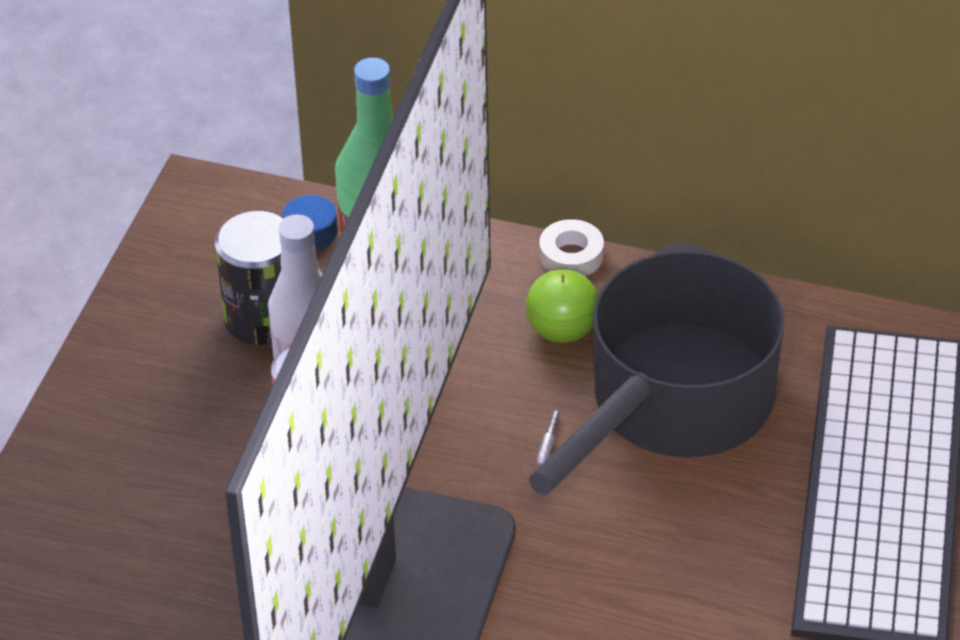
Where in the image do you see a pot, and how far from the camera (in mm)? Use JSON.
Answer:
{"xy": [682, 343], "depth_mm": 2519}

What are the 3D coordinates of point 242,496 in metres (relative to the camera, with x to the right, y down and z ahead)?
(-0.157, 0.117, 1.794)

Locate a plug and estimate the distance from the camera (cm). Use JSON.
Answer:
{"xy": [548, 439], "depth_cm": 243.2}

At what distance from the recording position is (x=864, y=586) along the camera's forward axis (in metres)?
2.301

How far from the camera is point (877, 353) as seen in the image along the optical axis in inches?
97.98

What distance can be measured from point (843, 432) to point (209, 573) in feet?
1.894

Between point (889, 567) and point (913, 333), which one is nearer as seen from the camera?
point (889, 567)

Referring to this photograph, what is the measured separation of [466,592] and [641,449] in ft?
0.755

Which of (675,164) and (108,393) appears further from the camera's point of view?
(675,164)

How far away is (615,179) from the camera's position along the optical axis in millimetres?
3061

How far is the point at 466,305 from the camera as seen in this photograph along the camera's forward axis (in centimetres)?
237.7

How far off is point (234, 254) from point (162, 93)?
1767mm

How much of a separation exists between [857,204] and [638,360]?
1.863ft

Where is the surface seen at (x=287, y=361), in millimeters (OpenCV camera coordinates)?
(-132, 28, 1860)

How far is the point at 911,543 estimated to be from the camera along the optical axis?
91.84 inches

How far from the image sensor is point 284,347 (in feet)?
7.809

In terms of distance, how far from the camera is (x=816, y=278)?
3076 millimetres

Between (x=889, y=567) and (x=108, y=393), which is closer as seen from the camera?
(x=889, y=567)

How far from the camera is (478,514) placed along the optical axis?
2.372 metres
